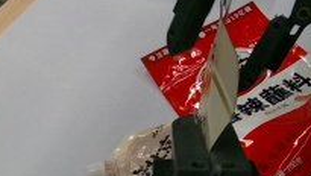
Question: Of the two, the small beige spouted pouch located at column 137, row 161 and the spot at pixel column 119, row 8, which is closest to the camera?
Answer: the small beige spouted pouch located at column 137, row 161

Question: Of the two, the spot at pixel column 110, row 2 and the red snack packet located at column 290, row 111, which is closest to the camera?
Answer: the red snack packet located at column 290, row 111

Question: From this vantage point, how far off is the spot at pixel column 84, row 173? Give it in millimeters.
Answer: 320mm

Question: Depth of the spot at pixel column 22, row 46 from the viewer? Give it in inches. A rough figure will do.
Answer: 19in

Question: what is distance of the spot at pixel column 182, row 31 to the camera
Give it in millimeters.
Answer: 171mm

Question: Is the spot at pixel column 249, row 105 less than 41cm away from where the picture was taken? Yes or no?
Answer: yes

